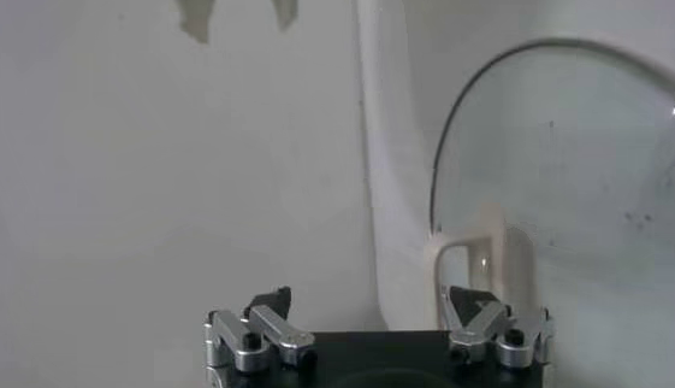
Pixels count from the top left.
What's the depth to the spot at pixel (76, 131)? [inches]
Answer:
I'd say 21.2in.
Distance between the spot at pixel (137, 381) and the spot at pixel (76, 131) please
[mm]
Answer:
My estimate is 383mm.
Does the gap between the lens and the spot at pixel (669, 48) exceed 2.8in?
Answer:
yes
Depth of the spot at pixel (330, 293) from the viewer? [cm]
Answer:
Close to 65.6cm.
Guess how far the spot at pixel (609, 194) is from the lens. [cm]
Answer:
Depth: 18.4cm.
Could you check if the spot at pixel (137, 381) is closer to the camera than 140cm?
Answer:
yes
